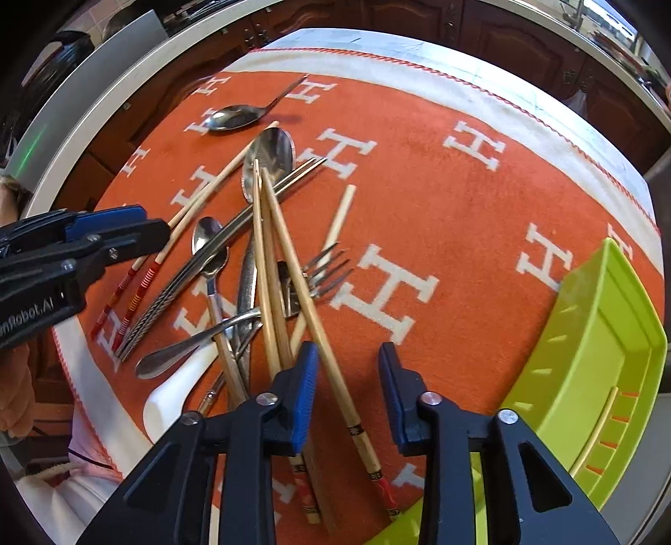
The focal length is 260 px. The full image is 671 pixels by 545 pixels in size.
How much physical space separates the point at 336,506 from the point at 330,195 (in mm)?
199

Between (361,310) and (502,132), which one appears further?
(502,132)

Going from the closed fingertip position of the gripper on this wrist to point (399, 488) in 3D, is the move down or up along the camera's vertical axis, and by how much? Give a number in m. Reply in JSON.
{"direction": "down", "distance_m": 0.080}

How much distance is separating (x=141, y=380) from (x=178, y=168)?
19.7 cm

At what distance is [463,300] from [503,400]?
0.217 feet

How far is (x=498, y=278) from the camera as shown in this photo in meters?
0.140

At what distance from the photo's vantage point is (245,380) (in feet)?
0.442

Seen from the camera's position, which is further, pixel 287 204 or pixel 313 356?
pixel 287 204

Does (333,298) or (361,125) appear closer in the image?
(333,298)

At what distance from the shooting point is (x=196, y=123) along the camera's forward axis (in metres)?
0.215

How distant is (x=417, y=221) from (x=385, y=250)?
0.096ft

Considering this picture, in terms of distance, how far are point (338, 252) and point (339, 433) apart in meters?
0.105

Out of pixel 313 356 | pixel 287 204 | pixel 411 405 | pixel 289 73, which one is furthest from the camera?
pixel 289 73

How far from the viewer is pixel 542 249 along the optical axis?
142mm

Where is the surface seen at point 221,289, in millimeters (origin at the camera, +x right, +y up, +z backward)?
(-82, -2, -155)

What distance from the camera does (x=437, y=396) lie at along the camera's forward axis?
0.080 meters

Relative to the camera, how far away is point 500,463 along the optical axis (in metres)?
0.052

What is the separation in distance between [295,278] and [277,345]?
3.6 centimetres

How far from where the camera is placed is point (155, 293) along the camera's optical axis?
16.0 cm

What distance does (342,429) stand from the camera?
126 mm

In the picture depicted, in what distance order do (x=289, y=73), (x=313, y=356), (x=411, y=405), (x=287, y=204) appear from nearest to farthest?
(x=411, y=405)
(x=313, y=356)
(x=287, y=204)
(x=289, y=73)

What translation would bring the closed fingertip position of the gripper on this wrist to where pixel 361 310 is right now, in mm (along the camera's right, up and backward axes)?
(7, 23, -14)

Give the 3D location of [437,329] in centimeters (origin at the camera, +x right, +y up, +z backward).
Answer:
(5.0, -2.4, -13.6)

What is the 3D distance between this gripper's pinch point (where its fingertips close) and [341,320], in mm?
23

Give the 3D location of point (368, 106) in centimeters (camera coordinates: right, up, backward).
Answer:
(1.9, 16.1, -19.0)

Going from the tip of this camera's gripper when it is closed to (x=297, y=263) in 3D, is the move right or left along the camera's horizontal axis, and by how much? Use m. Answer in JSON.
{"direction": "left", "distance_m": 0.027}

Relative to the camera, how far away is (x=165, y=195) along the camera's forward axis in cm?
18.7
